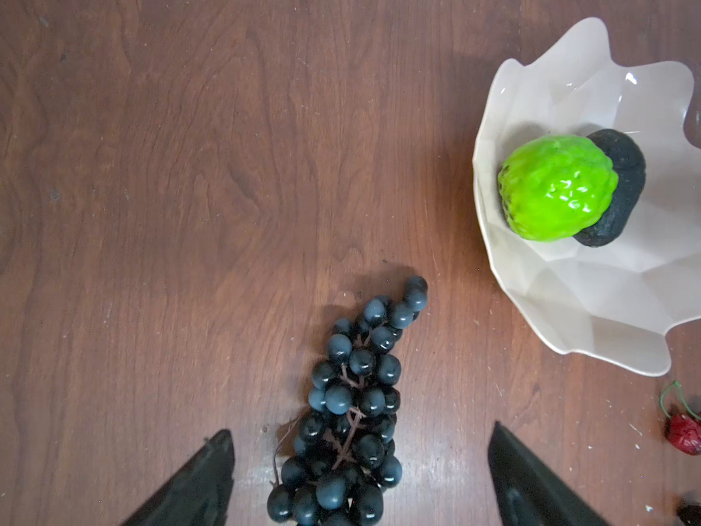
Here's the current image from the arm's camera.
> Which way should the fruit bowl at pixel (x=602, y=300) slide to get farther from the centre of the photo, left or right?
right
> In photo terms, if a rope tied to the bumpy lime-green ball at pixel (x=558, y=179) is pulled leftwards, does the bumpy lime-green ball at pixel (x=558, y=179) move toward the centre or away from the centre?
toward the centre
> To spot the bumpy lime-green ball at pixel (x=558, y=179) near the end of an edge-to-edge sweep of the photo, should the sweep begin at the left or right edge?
left
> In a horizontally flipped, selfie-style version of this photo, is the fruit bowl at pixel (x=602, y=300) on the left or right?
left
